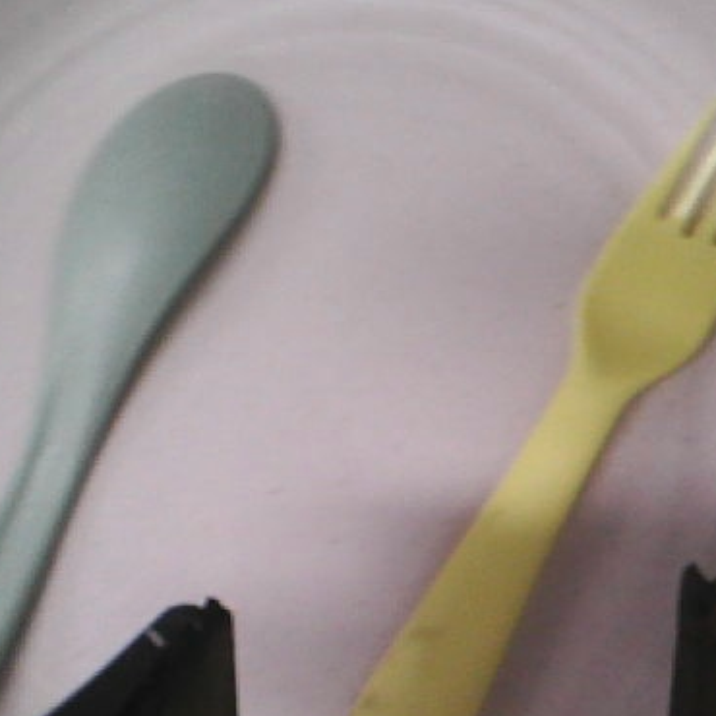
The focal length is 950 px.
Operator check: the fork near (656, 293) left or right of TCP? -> It's right for the fork near (656, 293).
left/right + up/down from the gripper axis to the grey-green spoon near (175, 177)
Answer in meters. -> Go 0.05 m to the left and 0.05 m up.
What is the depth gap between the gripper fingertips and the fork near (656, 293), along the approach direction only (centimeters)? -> I'd say 8 cm.
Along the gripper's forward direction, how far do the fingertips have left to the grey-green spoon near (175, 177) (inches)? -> It's 4 in.
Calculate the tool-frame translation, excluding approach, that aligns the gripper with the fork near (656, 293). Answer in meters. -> The sideways and vertical offset from the gripper's axis to the fork near (656, 293) is 0.04 m to the right and 0.03 m up.
